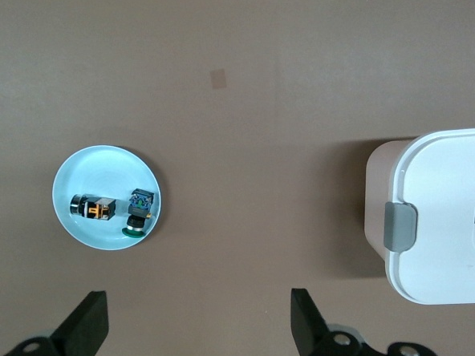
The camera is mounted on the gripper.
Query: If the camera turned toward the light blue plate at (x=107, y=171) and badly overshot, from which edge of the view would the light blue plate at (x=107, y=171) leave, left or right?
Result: right
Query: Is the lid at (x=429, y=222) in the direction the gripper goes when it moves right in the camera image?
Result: yes
